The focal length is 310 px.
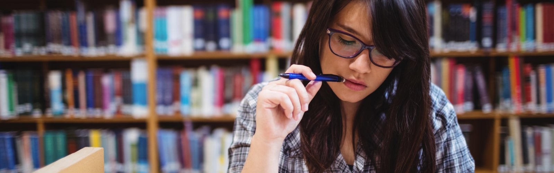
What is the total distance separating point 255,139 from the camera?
70 centimetres

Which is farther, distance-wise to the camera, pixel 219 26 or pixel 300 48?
pixel 219 26

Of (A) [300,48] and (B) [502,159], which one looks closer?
(A) [300,48]

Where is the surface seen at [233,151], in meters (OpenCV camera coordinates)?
(-0.12, 0.18, 0.84)

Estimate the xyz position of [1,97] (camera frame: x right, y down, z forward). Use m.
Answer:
(-1.66, 0.06, 1.84)

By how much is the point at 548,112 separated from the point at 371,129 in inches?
60.5

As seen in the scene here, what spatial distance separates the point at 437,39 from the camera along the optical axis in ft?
5.75

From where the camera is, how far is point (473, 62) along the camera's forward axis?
6.57 feet

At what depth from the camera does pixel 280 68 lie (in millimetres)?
2002

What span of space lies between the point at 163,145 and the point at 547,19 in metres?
2.32

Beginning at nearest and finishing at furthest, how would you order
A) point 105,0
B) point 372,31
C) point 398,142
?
point 372,31 < point 398,142 < point 105,0

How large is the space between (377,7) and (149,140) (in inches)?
66.6

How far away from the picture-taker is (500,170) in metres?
1.84

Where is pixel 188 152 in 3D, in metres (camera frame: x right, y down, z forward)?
(-0.55, 0.41, 1.90)

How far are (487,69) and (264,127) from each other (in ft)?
6.36

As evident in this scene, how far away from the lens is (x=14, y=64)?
82.7 inches

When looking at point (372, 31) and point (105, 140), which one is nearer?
point (372, 31)

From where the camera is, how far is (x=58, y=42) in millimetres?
1847

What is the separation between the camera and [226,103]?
1.87 meters

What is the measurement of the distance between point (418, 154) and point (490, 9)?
52.7 inches

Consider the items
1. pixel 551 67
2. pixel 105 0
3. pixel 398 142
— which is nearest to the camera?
pixel 398 142

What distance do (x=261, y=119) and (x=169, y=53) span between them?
1329mm

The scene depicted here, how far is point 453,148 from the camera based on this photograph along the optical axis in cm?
85
